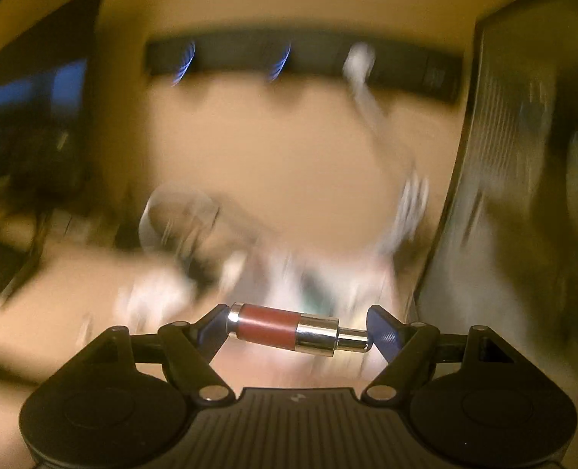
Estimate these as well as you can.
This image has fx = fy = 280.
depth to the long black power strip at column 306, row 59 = 13.1 inches
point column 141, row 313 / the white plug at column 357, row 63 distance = 16.5 inches
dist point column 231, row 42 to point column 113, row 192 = 15.3 inches
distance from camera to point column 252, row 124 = 15.9 inches
